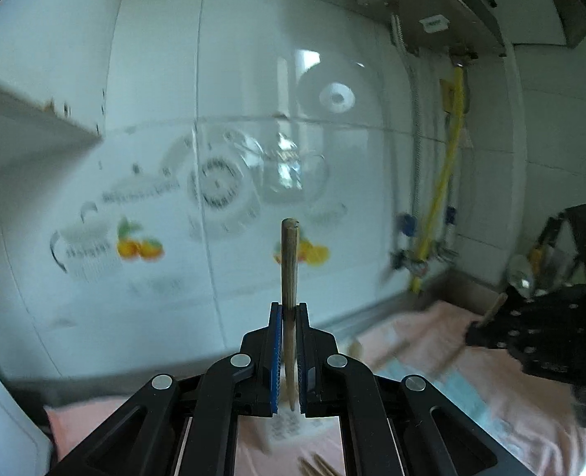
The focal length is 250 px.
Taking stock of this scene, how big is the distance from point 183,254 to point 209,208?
0.236 feet

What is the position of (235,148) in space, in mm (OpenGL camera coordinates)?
(-76, 120, -318)

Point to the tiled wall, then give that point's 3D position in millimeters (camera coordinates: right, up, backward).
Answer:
(162, 103), at (-163, 173, -258)

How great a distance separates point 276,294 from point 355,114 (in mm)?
330

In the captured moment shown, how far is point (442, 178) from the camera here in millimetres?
441

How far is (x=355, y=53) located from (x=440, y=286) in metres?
0.608

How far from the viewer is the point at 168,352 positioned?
0.342 meters

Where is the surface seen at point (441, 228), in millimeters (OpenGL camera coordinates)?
(356, 26, -536)

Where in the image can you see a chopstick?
(289, 268)

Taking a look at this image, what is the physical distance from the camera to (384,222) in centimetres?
47.5

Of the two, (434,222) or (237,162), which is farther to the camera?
(434,222)

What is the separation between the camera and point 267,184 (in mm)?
352

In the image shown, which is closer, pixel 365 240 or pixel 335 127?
pixel 335 127

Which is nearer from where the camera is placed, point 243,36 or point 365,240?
point 243,36

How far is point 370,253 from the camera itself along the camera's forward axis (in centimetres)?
48.1

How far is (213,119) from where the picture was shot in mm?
295

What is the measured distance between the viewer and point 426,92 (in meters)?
0.451

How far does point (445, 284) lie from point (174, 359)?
0.690 m

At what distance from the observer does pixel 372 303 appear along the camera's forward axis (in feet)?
1.717
